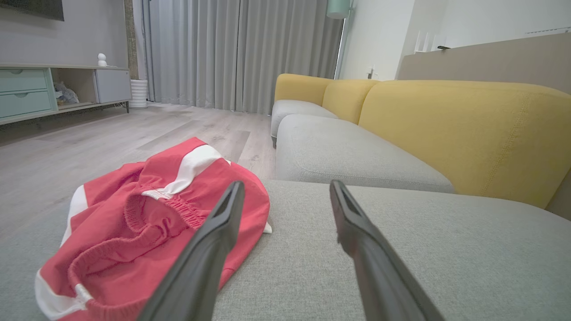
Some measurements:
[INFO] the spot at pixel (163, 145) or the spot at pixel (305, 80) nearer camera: The spot at pixel (163, 145).
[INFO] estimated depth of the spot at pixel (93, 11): 2.20 m.
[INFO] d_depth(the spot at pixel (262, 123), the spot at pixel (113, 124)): 0.86 m.
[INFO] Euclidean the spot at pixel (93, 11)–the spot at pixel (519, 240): 3.57 m.
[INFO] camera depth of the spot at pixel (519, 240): 0.34 m.
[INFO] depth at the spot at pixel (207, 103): 3.56 m.
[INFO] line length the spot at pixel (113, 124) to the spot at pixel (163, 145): 0.87 m.
